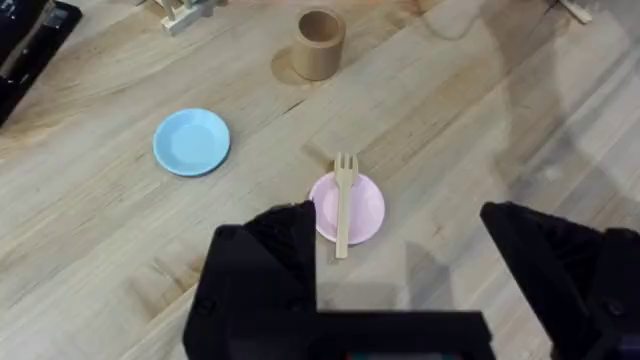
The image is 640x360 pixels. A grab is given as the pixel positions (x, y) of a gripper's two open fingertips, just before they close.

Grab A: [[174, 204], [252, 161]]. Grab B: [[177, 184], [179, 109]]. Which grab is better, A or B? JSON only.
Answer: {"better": "B", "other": "misses"}

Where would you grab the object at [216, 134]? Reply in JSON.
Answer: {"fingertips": [[153, 163], [231, 127]]}

